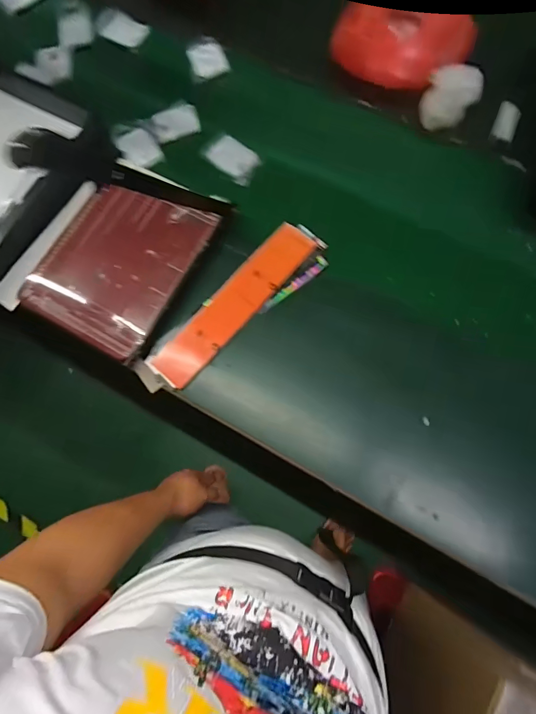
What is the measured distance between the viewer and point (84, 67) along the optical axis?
898mm

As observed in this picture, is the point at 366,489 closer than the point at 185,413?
Yes

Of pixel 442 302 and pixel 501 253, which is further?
pixel 442 302

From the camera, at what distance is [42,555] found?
0.372 meters

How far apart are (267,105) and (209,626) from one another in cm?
97.1

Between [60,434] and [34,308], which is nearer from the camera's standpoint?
[34,308]

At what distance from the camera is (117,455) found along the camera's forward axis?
5.304 ft

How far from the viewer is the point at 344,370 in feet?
3.457

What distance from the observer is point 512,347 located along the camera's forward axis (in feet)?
2.730

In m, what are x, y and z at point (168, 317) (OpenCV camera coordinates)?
(-0.187, -0.074, 0.751)

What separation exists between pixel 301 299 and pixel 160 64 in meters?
0.661

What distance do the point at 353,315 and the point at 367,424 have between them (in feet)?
0.933

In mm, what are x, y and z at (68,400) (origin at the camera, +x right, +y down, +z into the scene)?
(-815, 179, 1629)

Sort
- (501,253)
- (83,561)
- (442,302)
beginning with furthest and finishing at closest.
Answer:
1. (442,302)
2. (501,253)
3. (83,561)

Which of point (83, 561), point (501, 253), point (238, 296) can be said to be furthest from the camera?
point (501, 253)

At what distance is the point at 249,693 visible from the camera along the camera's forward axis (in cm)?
24.3

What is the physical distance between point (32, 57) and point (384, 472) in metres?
1.316

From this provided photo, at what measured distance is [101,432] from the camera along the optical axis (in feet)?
5.334

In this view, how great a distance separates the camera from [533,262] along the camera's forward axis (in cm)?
81.2

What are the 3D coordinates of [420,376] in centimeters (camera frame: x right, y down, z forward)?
(36.9, 4.8, 97.0)

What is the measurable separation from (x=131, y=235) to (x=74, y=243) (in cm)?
11.0

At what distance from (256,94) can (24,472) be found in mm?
1570

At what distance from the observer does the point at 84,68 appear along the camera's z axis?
896 mm
